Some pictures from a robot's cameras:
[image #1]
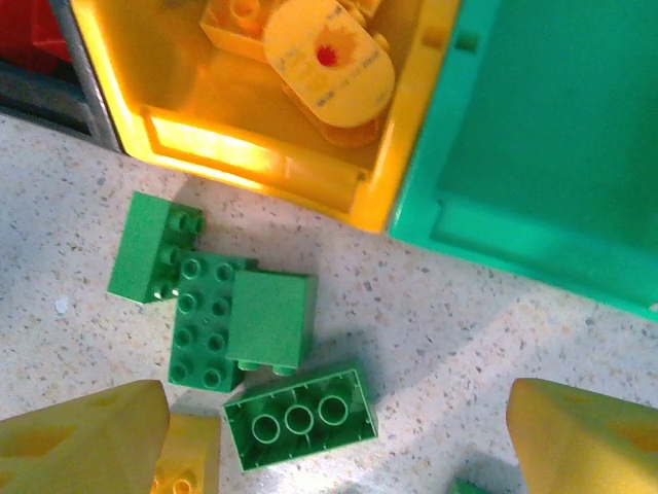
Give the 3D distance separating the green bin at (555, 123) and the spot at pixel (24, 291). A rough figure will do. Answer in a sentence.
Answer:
It's about 287 mm.
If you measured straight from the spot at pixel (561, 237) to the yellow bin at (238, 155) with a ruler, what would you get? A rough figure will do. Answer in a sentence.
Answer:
It's about 127 mm.
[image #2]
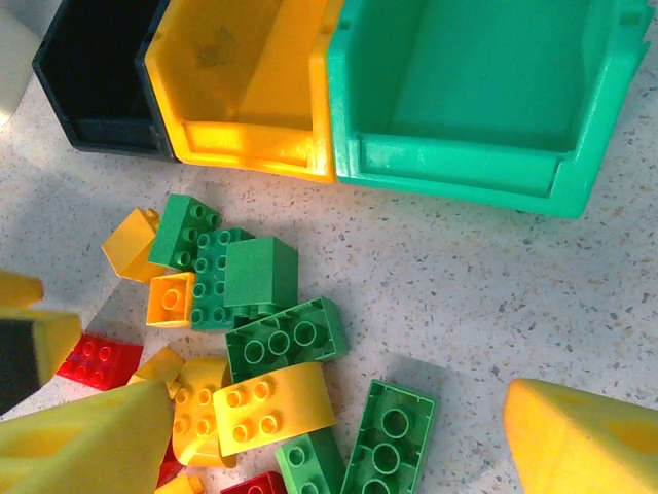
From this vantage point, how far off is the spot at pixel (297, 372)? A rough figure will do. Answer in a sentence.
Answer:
That's 197 mm.
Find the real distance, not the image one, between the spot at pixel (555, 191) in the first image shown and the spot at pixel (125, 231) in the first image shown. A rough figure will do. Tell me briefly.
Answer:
Somewhere around 196 mm.
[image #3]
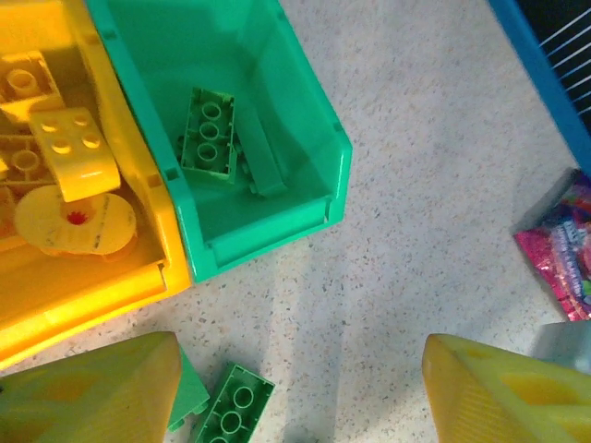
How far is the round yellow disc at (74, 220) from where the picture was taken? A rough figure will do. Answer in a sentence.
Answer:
The depth is 210 mm.
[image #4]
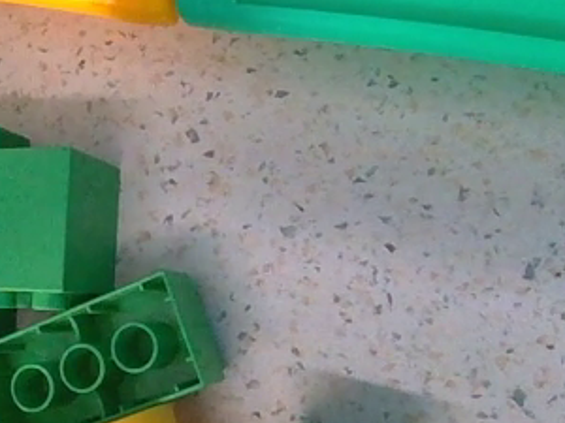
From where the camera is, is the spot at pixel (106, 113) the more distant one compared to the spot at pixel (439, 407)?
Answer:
yes
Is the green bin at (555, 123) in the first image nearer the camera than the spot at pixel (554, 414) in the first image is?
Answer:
no
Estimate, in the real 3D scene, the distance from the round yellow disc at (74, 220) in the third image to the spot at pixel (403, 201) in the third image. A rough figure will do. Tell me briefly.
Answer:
Approximately 268 mm.
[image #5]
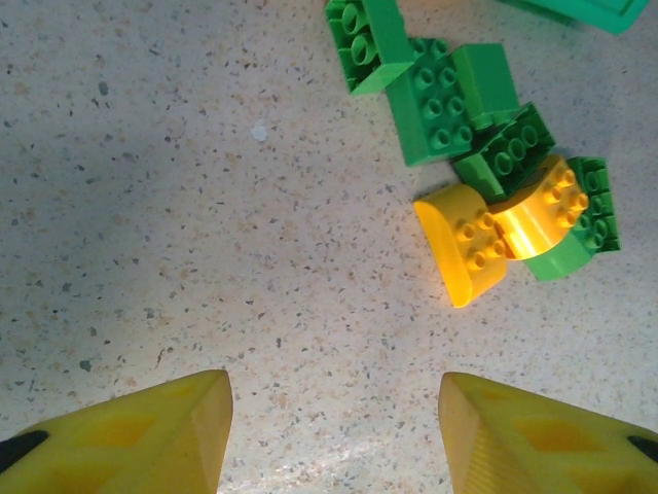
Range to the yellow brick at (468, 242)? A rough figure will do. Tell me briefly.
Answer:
Somewhere near 207 mm.
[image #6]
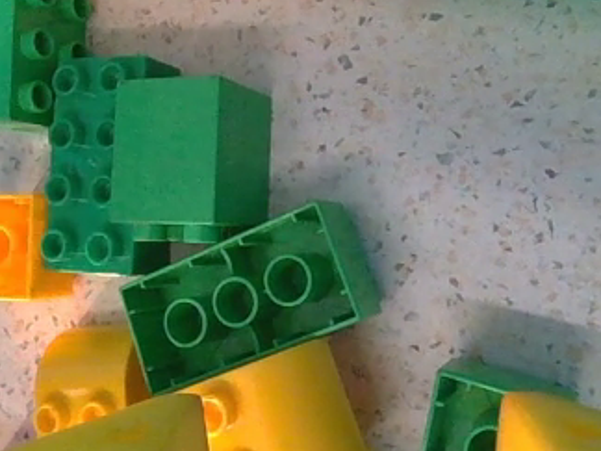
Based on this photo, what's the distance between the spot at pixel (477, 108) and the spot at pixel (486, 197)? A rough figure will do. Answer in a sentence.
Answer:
It comes to 24 mm.
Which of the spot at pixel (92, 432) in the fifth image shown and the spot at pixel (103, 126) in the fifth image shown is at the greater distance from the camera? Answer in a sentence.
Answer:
The spot at pixel (103, 126) in the fifth image shown is the more distant one.
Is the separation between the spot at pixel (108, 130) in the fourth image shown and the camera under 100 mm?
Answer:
no
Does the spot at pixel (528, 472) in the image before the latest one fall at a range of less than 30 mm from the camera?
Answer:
no
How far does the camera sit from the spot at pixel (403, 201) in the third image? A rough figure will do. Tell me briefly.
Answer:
About 341 mm.
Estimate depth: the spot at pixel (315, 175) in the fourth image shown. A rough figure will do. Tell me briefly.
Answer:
Estimated at 206 mm.
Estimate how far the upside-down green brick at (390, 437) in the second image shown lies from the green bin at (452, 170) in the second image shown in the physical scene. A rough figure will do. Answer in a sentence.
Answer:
I'd say 131 mm.
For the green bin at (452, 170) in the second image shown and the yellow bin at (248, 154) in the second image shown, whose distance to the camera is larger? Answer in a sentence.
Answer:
It would be the yellow bin.
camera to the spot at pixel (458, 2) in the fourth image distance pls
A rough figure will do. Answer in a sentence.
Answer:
The spot at pixel (458, 2) in the fourth image sits about 167 mm away.
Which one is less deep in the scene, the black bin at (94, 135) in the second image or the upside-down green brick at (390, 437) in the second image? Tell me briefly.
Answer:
Closer: the upside-down green brick
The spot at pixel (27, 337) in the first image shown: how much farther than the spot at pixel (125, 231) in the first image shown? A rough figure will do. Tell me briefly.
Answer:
Roughly 40 mm.
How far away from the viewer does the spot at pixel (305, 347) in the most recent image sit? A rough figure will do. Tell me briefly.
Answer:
Looks like 177 mm.
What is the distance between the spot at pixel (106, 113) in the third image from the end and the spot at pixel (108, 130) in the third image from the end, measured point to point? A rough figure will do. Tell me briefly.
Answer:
Straight line: 5 mm.
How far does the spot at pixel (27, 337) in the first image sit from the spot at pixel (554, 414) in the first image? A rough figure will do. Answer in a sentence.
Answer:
I get 255 mm.
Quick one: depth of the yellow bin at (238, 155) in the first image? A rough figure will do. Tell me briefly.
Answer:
Roughly 163 mm from the viewpoint.
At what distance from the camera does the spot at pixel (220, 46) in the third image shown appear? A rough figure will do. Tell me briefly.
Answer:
286 mm or so.
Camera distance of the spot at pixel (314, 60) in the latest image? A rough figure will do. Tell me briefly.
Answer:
Estimated at 208 mm.
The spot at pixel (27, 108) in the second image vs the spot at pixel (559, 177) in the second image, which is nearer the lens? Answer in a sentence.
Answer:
The nearer one is the spot at pixel (559, 177) in the second image.
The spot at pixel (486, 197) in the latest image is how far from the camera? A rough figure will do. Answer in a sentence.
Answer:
That's 188 mm.
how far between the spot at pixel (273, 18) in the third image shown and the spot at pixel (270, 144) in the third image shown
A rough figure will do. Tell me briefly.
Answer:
About 91 mm.
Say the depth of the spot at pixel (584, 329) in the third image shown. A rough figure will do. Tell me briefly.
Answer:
Somewhere near 168 mm.
